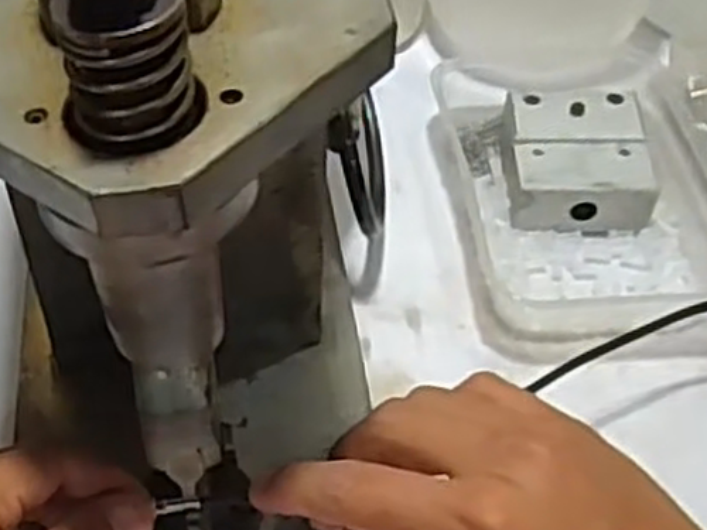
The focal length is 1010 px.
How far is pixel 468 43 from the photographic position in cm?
60.7

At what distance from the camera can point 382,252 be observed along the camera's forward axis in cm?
51.8

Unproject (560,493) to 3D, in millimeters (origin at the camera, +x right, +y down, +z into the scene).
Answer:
(58, 67, 309)

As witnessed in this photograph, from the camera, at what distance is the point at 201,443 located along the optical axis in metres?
0.316

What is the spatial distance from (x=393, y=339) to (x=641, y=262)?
0.408ft

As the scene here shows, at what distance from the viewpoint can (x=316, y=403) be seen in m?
0.438

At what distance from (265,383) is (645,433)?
6.31 inches

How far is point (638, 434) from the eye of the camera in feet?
1.495

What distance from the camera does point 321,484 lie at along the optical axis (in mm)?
325

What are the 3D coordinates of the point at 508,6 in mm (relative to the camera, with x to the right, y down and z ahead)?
(82, -144, 595)

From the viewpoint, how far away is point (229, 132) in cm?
23.6

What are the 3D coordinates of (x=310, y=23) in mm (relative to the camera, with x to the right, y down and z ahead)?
(-12, -62, 266)

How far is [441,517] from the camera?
306 mm

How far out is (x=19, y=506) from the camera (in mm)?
307

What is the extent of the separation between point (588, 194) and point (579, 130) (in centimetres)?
3.9

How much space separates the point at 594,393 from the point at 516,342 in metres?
0.039
